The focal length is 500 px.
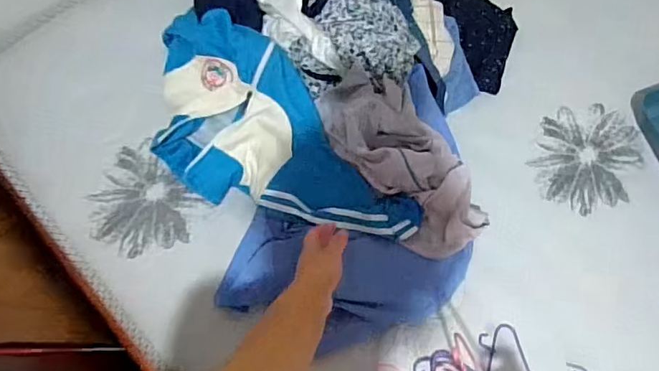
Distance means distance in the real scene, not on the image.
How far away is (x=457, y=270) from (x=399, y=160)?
0.710 ft

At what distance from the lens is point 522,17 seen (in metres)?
0.964

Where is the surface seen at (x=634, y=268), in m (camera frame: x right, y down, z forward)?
(0.530, 0.144, 0.811)

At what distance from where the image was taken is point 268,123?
34.23 inches

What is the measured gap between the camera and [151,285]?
2.930ft

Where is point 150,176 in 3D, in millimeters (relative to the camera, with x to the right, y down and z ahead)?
(-306, -17, 937)

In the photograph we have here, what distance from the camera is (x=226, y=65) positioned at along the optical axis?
35.22 inches

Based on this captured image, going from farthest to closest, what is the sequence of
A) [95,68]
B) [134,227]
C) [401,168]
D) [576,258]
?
[95,68] > [134,227] > [576,258] > [401,168]

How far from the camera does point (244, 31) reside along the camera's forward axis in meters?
0.883

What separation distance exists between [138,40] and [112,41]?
46mm

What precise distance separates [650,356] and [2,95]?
1226mm

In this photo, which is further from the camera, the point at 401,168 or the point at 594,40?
the point at 594,40

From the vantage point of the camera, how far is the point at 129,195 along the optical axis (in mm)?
928

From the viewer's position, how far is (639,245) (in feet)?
2.697

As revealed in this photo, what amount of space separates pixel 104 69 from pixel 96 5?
0.412 ft

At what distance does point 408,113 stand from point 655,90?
516mm

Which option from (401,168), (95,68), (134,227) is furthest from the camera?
(95,68)

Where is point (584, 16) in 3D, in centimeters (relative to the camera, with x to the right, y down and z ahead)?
(53.4, -35.5, 97.3)

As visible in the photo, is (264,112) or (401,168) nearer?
(401,168)

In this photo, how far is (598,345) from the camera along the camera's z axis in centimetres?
78.0

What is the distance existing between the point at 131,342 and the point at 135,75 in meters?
0.548

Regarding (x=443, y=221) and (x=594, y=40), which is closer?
(x=443, y=221)

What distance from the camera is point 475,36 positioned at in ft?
3.118
